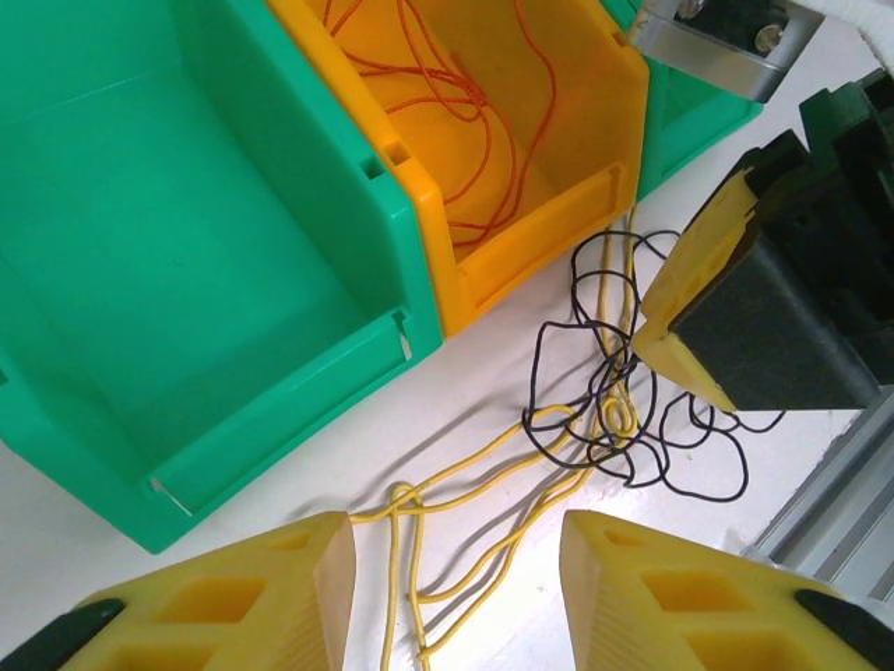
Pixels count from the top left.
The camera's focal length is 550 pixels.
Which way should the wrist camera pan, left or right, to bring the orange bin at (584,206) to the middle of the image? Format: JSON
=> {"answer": "right"}
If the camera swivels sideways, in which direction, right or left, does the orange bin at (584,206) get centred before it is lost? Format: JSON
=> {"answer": "right"}
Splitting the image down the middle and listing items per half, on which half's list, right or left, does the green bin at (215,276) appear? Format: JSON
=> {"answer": "left"}
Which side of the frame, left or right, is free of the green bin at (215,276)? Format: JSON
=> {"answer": "right"}
